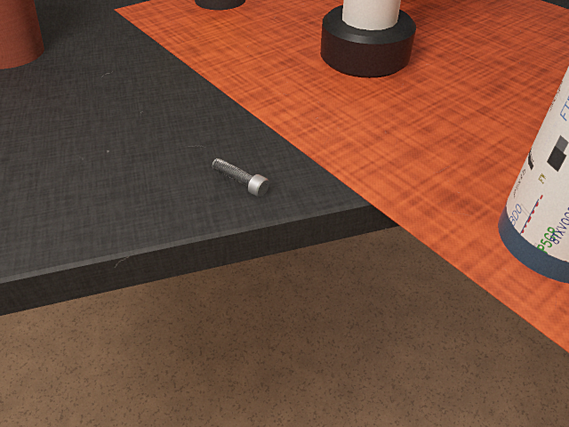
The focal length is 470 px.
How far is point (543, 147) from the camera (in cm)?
22.1
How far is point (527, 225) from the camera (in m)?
0.24
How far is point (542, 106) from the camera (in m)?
0.36
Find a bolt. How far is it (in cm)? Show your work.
Pixel: (244, 179)
Edges: (213, 163), (267, 190)
Span in pixels = √((267 - 213)² + (190 - 163)²) = 60 px
Real span ≈ 3.9 cm
Distance from the camera = focal length · real span / span in pixels = 470 · 3.9 / 60 = 30.6 cm
